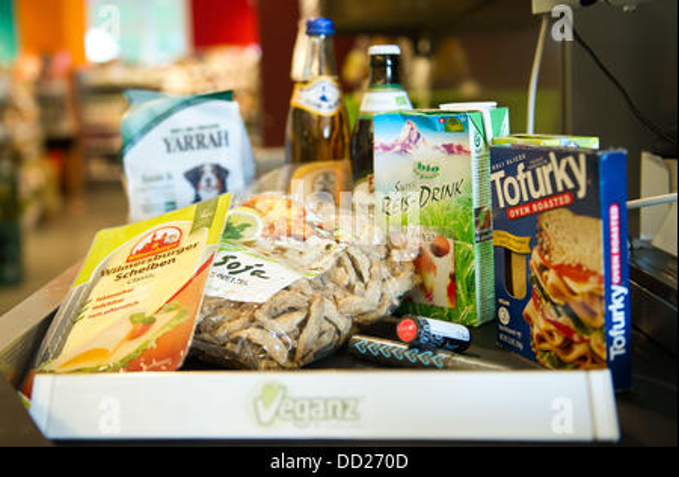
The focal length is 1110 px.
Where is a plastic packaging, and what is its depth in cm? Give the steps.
Location: (293, 287)
Endpoints: (201, 314), (411, 257)
Apparent size = √((411 − 201)² + (314 − 257)²) = 218 px
Real size ≈ 18.5 cm
Distance from the camera = focal length × real size / apparent size = 1110 × 18.5 / 218 = 94.2 cm
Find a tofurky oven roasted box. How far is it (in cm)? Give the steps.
Location: (563, 257)
Endpoints: (548, 148), (578, 369)
Apparent size = √((578 − 548)² + (369 − 148)²) = 223 px
Real size ≈ 17.1 cm
Distance from the camera = focal length × real size / apparent size = 1110 × 17.1 / 223 = 85.1 cm
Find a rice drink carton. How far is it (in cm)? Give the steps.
Location: (441, 206)
Endpoints: (427, 110), (457, 322)
Apparent size = √((457 − 427)² + (322 − 110)²) = 214 px
Real size ≈ 19.3 cm
Distance from the camera = focal length × real size / apparent size = 1110 × 19.3 / 214 = 100.1 cm
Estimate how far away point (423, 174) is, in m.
1.012
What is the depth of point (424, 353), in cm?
89.8
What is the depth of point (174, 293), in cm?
91.2
